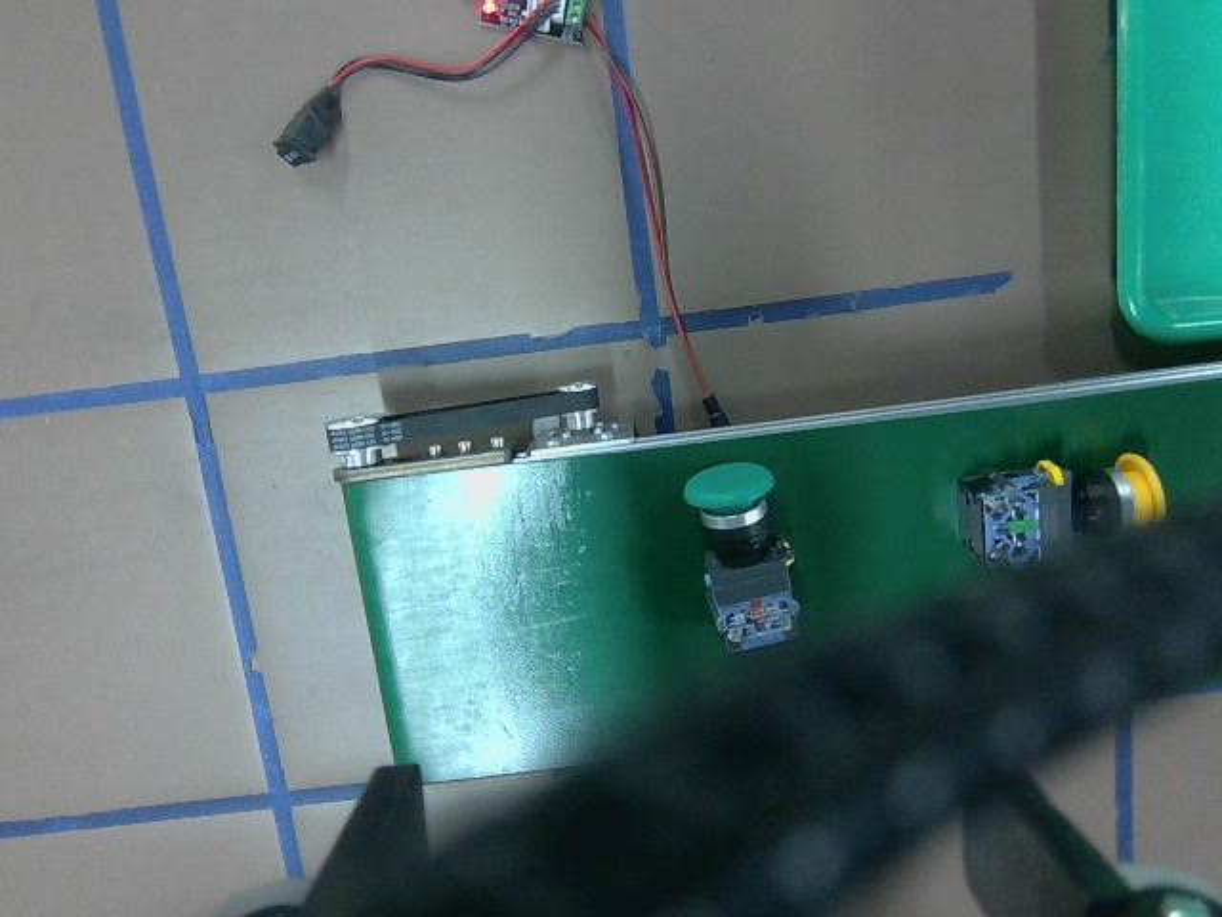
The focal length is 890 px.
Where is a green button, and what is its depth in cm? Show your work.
Location: (722, 488)
Opposite edges: (684, 488), (772, 488)
Size in the image = 772 - 684 = 88 px
Physical size ~ 3.9 cm
Distance from the camera = focal length * physical size / size in the image = 890 * 3.9 / 88 = 39.4 cm
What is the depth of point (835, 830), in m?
0.205
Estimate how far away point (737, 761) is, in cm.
21.1
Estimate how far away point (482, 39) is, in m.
0.430
